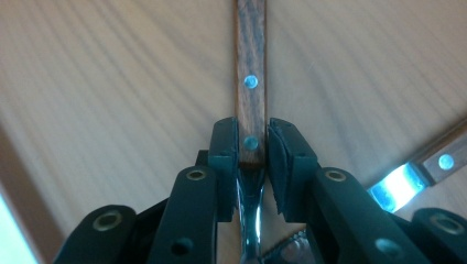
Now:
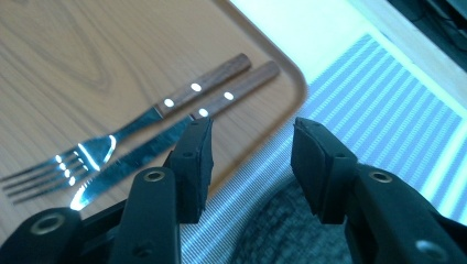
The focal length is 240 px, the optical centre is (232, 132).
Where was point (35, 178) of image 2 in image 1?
hidden
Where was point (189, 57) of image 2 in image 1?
[416, 45]
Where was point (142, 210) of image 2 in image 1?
on the gripper
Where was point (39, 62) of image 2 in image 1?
[170, 52]
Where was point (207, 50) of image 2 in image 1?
[453, 28]
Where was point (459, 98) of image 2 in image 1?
out of view
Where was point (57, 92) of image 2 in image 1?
[197, 107]
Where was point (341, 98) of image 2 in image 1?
out of view
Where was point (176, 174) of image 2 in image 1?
on the gripper
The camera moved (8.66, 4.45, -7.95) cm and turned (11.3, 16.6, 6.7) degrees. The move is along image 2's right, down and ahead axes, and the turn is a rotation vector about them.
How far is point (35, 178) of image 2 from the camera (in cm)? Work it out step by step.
Same point in image 1: hidden, so can't triangulate
Depth by eye ≈ 16.2 cm
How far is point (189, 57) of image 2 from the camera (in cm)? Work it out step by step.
Same point in image 1: (416, 45)
Lens distortion: small
With the camera's turn undone = (416, 45) rotated by (-11.3, -16.6, -6.7) degrees = (311, 91)
Shift in x = 311 − 189 = 122 px
Pixels from centre = 311 − 232 = 79 px
Depth = (focal length × move right − pixels from centre × move ahead) / shift = (240 × 8.66 − 79 × (-7.95)) / 122 = (2078.4 − (-628.05)) / 122 = 2706.45 / 122 = 22.2 cm
